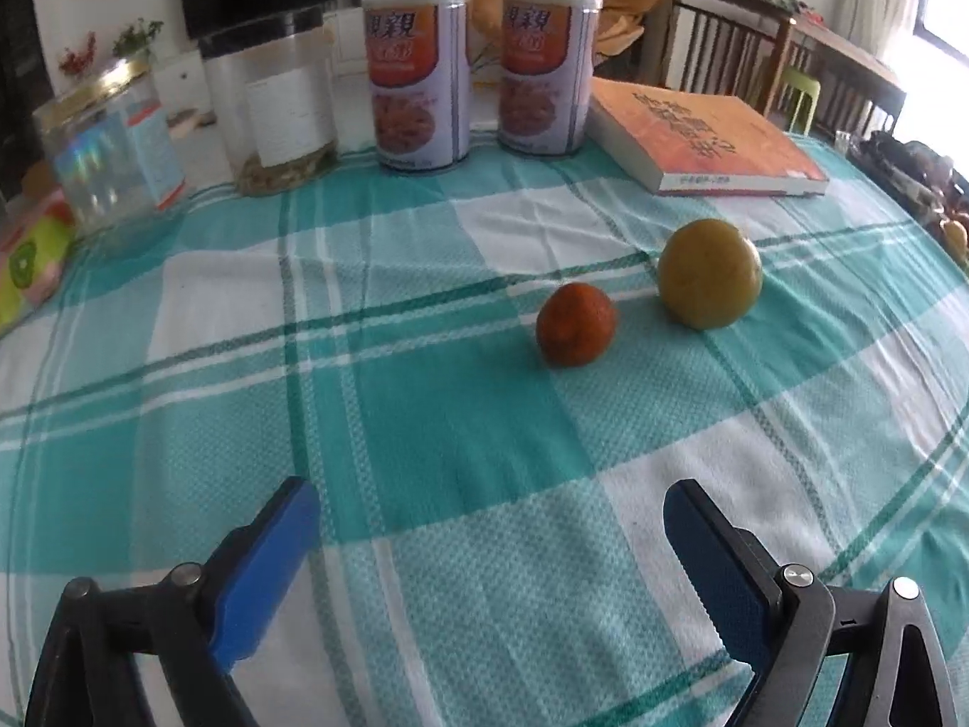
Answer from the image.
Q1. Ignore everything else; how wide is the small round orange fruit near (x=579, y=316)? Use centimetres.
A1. Around 2.9 centimeters.

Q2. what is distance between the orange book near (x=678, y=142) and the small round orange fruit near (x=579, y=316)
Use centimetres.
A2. Around 20.1 centimeters.

